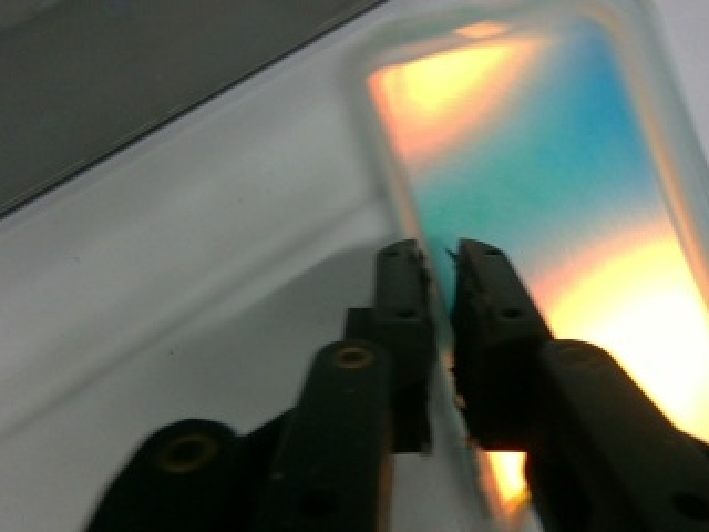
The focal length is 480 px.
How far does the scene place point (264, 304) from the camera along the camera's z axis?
109 millimetres

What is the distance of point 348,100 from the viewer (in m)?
0.116

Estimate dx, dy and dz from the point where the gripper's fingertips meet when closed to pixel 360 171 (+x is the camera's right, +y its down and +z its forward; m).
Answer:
(-0.018, -0.029, 0.003)

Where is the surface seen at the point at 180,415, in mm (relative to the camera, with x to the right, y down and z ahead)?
(-37, 32, 106)

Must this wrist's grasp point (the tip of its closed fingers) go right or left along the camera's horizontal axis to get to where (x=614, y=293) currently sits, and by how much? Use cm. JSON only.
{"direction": "right", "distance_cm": 3.6}

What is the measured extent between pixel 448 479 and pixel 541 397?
3.2 centimetres

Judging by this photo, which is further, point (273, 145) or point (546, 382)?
point (273, 145)

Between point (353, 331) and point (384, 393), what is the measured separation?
0.063 ft

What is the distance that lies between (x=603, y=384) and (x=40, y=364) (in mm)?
110

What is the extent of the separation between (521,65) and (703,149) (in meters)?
0.053

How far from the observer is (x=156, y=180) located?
11.2 centimetres

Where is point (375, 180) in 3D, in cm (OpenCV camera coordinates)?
(0.5, -2.0, 11.4)

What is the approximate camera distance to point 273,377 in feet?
0.353

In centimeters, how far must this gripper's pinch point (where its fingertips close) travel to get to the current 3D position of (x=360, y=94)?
5.2

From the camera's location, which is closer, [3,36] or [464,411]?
[464,411]

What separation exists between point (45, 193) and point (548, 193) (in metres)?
0.109

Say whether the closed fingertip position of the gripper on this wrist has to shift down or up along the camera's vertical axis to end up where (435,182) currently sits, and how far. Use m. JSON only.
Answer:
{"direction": "up", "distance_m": 0.024}

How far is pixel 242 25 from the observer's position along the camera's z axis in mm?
115

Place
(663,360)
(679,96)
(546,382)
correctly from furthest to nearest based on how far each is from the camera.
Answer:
(679,96) > (663,360) > (546,382)

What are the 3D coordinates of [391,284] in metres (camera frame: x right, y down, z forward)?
(0.007, 0.003, 0.085)

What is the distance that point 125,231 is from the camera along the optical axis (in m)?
0.110

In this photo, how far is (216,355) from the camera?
108 millimetres

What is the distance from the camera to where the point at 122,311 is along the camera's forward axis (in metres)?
0.108

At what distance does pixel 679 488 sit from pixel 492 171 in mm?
68

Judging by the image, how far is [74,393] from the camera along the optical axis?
10.6 cm

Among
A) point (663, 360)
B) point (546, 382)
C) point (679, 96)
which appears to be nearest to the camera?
point (546, 382)
